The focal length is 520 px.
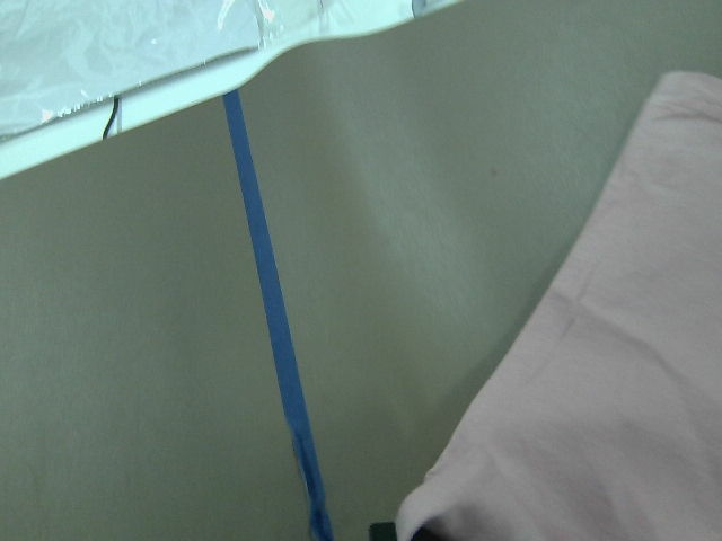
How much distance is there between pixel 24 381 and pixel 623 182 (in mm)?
306

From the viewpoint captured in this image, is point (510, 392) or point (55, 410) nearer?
point (510, 392)

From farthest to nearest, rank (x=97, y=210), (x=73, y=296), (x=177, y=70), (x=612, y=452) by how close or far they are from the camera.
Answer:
(x=177, y=70) > (x=97, y=210) > (x=73, y=296) > (x=612, y=452)

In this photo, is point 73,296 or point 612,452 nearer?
point 612,452

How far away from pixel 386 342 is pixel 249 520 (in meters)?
0.09

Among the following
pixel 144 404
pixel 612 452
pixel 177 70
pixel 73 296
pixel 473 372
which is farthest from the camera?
pixel 177 70

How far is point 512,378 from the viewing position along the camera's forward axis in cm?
21.1

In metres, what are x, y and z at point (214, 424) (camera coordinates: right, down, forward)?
(-0.065, 0.067, 0.233)

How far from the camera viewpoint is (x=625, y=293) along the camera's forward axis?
0.715 feet

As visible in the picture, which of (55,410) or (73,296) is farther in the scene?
(73,296)

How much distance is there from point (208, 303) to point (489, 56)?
19.8cm

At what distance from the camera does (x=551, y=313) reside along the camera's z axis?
0.22 metres

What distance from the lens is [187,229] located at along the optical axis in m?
0.28

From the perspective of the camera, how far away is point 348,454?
0.707 ft

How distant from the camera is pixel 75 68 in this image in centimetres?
50.8

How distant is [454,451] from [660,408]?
0.257ft

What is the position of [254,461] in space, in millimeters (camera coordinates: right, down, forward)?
(-45, 80, 223)

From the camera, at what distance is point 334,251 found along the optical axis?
0.26 metres

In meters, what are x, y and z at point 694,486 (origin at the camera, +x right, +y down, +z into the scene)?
(0.116, 0.074, 0.182)

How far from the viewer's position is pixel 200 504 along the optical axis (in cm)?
22.0

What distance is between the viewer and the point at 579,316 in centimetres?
21.8
